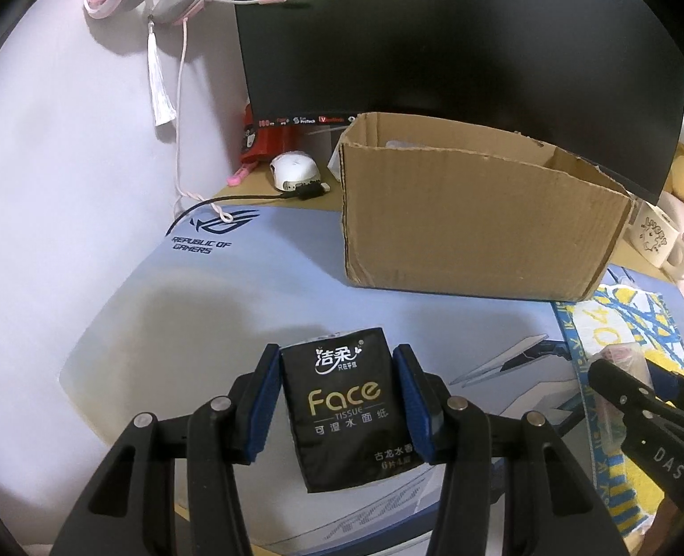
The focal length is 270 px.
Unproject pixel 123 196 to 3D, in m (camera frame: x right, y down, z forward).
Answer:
(-0.254, -0.096, 0.234)

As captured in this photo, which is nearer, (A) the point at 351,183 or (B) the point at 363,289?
(A) the point at 351,183

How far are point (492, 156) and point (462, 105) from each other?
168 mm

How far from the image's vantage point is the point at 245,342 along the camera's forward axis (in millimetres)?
175

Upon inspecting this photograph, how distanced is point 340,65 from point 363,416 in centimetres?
30.2

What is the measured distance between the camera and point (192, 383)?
0.15 m

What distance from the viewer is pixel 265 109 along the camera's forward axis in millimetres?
274

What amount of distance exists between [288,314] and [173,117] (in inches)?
11.03

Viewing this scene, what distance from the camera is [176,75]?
0.823ft

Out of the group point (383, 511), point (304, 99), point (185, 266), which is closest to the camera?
point (383, 511)

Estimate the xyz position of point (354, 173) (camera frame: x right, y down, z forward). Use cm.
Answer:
(0.7, -5.8, 14.5)

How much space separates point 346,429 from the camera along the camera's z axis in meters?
0.09

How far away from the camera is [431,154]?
12.5 centimetres

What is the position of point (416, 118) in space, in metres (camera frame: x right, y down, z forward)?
(0.075, -0.160, 0.237)

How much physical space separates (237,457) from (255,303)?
0.15 meters

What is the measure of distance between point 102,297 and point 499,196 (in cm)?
37.3

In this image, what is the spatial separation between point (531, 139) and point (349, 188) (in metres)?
0.23

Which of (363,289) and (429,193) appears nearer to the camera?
(429,193)

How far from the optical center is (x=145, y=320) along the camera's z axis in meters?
0.19

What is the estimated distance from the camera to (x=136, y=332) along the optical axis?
17.9 cm

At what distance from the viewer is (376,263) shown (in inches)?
7.17

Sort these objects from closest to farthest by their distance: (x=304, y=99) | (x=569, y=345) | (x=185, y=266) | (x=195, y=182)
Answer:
(x=569, y=345)
(x=185, y=266)
(x=304, y=99)
(x=195, y=182)

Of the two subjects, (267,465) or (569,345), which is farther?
(569,345)
